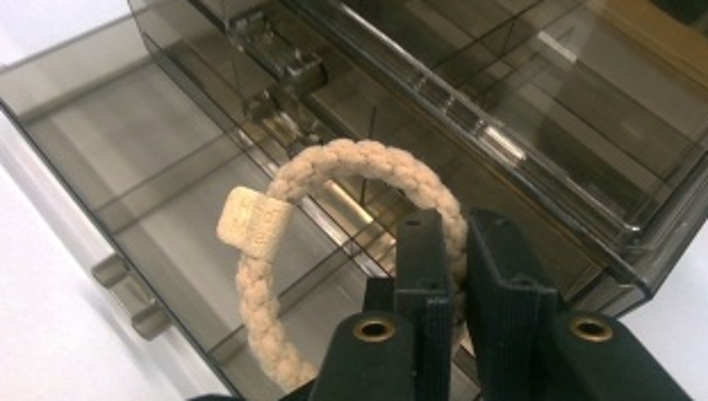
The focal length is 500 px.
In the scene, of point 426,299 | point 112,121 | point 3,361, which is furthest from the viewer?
point 112,121

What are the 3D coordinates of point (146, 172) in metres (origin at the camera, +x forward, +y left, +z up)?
(0.225, 0.089, 0.012)

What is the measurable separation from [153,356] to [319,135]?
10.0 cm

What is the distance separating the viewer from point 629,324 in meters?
0.20

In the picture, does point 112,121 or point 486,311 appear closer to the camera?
point 486,311

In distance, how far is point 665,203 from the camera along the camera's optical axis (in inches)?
4.21

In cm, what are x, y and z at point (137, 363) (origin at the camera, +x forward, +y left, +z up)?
(18.2, 7.7, -5.8)

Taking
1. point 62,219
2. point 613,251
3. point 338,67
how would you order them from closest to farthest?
1. point 613,251
2. point 338,67
3. point 62,219

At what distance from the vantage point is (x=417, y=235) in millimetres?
85

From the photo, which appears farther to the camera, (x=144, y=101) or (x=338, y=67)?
(x=144, y=101)

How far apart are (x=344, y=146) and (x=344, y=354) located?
42 millimetres

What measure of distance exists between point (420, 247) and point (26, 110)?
22.7 centimetres

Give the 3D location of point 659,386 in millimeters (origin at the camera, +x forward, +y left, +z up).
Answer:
(53, -35, -21)

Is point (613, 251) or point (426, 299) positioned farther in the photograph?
point (613, 251)

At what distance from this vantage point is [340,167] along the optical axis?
0.09m

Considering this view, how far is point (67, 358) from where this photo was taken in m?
0.18

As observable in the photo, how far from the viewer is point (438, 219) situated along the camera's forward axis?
0.09 metres

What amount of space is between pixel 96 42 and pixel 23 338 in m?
0.13

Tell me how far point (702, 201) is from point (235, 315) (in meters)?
0.16

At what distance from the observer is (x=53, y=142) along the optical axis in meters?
0.23

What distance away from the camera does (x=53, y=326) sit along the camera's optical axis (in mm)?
187

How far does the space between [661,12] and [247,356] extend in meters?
0.20

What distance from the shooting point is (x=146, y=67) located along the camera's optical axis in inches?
10.11
